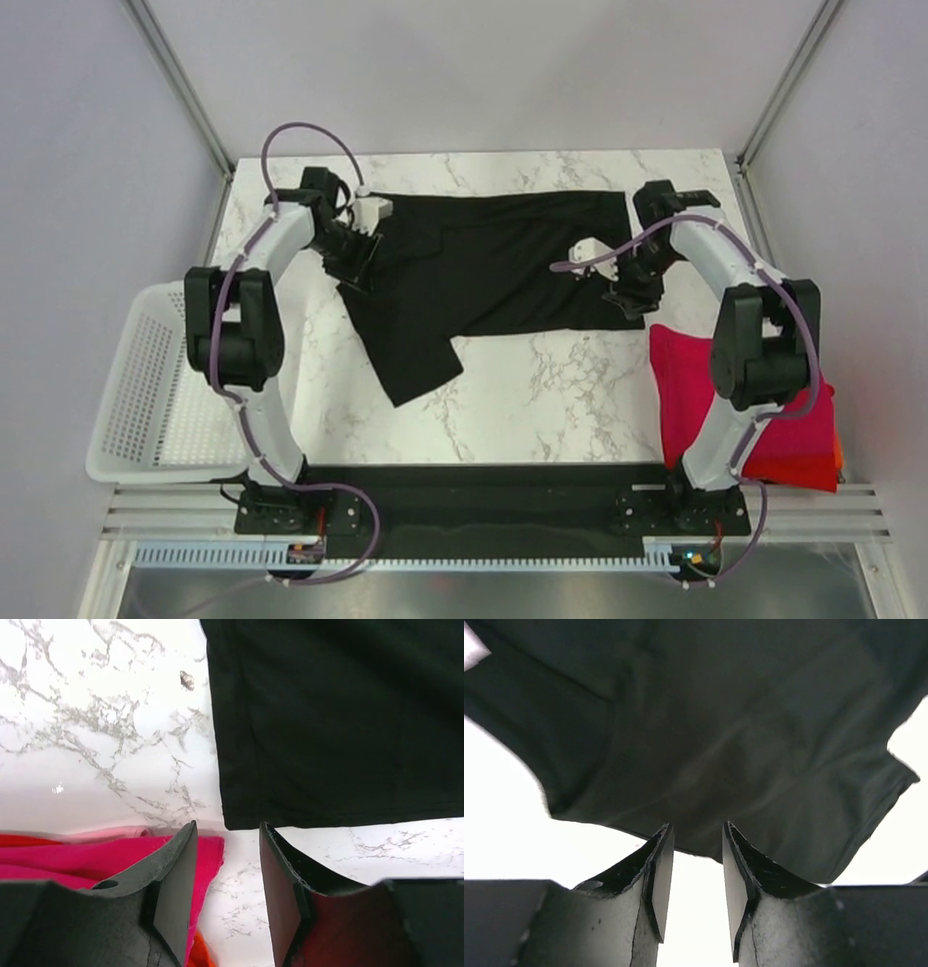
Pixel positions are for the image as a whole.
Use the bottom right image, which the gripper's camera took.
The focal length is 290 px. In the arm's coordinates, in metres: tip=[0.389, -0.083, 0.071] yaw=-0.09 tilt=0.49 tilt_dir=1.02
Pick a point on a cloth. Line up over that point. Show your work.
Cloth: pixel (739, 728)
Going straight down, the gripper lands at: (678, 785)
Error right in the image: about 0.045 m
Error up in the image: about 0.037 m
Image right, in the arm's axes = (cos(yaw), sin(yaw)) = (cos(-0.09), sin(-0.09)) = (0.996, -0.090)
Image up, in the arm's axes = (-sin(yaw), cos(yaw)) = (0.090, 0.996)
Move = error right * image right + error up * image up = 0.045 * (0.996, -0.090) + 0.037 * (0.090, 0.996) = (0.048, 0.033) m
New position = tip + move = (0.389, -0.083) + (0.048, 0.033) = (0.437, -0.050) m
Distance to move = sqrt(0.048^2 + 0.033^2) = 0.058 m
Lined up already (within 0.02 m)? 0.058 >= 0.02, so no
